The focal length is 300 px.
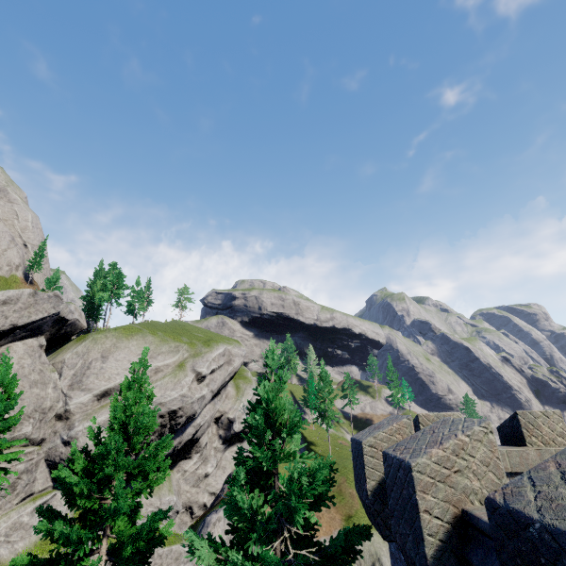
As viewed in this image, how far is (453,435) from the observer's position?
14.2 feet

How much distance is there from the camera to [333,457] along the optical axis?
52928mm

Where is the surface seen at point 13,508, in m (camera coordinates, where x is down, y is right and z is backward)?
(19.11, -22.76, -25.34)

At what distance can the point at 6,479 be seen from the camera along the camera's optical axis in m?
21.5

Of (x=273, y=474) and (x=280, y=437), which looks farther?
(x=273, y=474)

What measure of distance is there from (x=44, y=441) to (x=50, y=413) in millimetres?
2493

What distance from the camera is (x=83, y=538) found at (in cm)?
848

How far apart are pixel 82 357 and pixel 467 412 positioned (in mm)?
78330

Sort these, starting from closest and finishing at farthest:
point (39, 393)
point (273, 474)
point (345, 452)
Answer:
point (273, 474), point (39, 393), point (345, 452)

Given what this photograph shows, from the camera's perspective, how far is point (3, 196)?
6627cm

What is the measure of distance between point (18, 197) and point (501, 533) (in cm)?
9287

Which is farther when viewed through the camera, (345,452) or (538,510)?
(345,452)

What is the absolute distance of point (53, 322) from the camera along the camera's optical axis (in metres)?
33.2

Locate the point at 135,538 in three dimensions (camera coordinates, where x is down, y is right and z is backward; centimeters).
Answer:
(775, -449, -916)

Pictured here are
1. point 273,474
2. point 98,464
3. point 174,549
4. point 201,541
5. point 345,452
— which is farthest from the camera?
point 345,452

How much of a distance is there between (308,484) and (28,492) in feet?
110

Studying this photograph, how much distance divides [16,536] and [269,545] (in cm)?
3128

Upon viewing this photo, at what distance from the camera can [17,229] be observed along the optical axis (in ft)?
206

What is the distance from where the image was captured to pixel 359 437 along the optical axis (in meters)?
7.42

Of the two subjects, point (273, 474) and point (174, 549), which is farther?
point (174, 549)

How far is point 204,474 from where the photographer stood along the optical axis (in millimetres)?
44449

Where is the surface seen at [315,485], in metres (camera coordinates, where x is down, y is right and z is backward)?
(4.76, 0.76, -7.13)

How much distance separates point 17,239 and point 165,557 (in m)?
66.0
